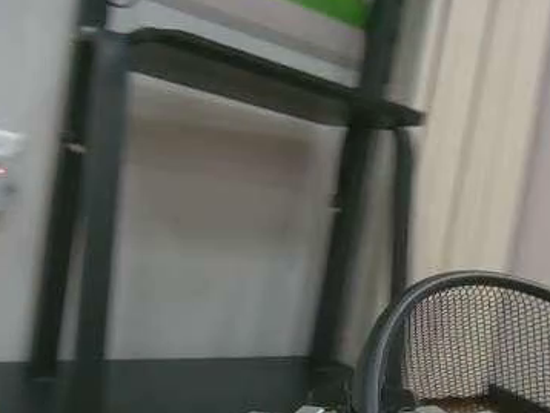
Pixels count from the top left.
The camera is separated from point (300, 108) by 1.07 meters.
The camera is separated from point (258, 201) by 1.20 meters.
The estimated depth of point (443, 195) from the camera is 1.24 meters.
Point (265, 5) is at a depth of 1.16 meters.
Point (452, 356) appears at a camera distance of 1.28 meters.
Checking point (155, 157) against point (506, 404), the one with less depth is point (155, 157).
